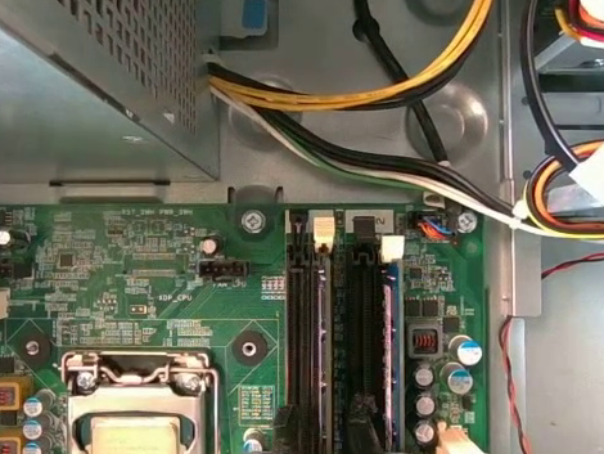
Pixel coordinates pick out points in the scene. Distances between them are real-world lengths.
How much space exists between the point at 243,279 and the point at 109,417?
0.064 metres

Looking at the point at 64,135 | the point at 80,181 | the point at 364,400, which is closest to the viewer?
the point at 64,135

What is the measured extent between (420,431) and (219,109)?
0.418 feet

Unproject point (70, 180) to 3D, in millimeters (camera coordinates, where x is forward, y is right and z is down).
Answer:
(176, -81, -16)

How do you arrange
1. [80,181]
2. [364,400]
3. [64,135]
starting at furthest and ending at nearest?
[80,181] > [364,400] > [64,135]

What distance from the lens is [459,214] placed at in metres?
0.171

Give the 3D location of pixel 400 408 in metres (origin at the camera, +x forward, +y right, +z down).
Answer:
(0.154, 0.030, 0.055)

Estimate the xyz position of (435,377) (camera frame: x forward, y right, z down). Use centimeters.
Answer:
(16.4, 4.3, 4.8)

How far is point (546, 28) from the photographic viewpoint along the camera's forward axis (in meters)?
0.162

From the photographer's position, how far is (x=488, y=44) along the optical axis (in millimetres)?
187

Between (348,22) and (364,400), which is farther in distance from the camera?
(348,22)

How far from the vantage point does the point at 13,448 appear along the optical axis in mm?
166

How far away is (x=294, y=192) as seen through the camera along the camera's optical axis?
0.603 feet

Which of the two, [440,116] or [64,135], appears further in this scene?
[440,116]

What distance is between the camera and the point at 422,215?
0.170 meters

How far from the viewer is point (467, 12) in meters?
0.188

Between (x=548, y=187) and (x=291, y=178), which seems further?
(x=291, y=178)

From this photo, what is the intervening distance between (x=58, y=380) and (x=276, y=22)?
149 mm

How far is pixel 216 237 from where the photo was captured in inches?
6.81

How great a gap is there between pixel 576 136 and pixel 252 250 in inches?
4.73

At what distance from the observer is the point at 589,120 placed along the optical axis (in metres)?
0.180

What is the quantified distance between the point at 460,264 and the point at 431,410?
1.93 inches

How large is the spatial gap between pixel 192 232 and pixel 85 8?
11.0 cm
